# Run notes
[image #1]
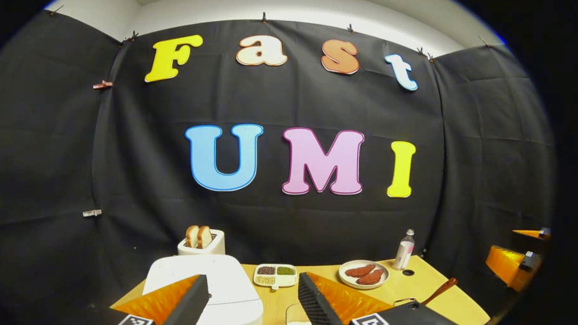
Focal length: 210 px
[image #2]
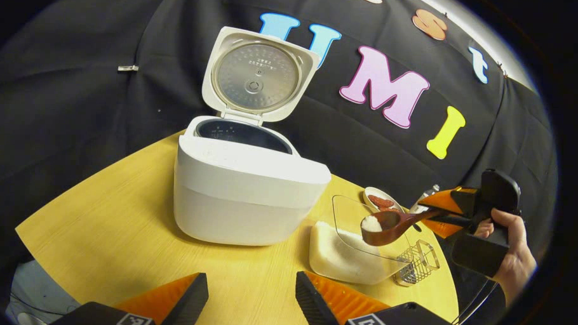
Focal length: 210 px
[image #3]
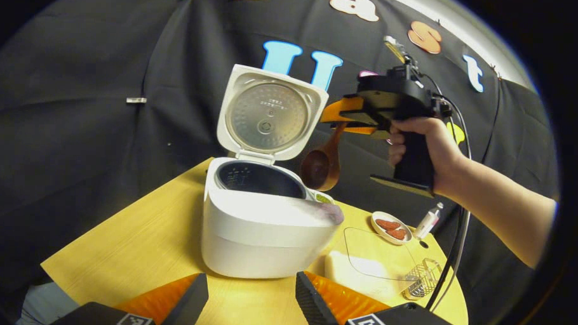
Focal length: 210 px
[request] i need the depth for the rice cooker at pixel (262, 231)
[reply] about 0.255 m
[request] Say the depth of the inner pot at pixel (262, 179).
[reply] about 0.530 m
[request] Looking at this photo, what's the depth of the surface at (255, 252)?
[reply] about 0.272 m
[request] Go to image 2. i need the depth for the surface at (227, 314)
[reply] about 0.197 m
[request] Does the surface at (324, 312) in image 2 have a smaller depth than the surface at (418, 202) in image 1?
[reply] yes
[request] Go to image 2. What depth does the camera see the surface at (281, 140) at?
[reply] about 0.469 m
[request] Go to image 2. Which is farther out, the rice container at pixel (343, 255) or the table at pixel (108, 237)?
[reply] the rice container
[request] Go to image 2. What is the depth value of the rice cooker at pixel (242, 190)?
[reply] about 0.239 m
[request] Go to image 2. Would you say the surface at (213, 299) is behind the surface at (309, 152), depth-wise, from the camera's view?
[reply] no
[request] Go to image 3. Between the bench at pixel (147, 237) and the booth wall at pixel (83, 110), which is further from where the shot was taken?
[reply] the booth wall
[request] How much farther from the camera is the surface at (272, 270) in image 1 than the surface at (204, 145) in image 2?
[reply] 0.436 m
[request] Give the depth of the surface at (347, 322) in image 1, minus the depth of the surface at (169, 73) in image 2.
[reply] -0.628 m
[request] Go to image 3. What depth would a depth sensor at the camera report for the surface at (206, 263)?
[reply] about 0.288 m
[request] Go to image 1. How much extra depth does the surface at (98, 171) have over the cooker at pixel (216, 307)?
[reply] about 0.398 m
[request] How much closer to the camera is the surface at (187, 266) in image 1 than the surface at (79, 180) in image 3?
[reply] 0.080 m
